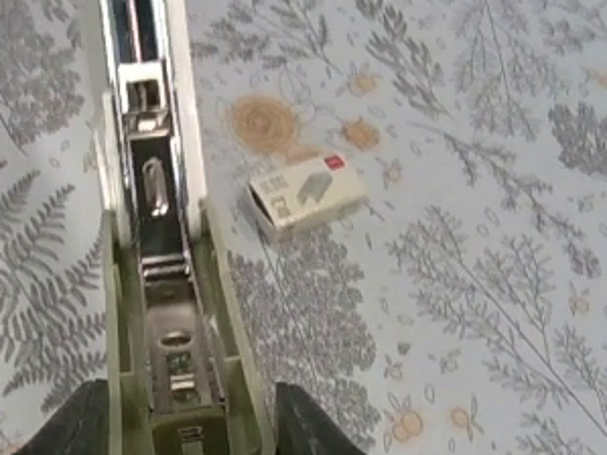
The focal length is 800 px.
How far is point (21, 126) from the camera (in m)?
0.42
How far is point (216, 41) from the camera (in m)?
0.46
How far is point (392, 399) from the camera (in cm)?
37.1
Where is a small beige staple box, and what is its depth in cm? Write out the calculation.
Pixel: (309, 193)
Endpoints: (297, 162), (318, 224)
Apparent size = √((318 − 297)² + (224 − 162)²) = 65 px
Actual size ≈ 3.3 cm
Depth = focal length × actual size ÷ apparent size = 800 × 3.3 ÷ 65 = 40.6 cm
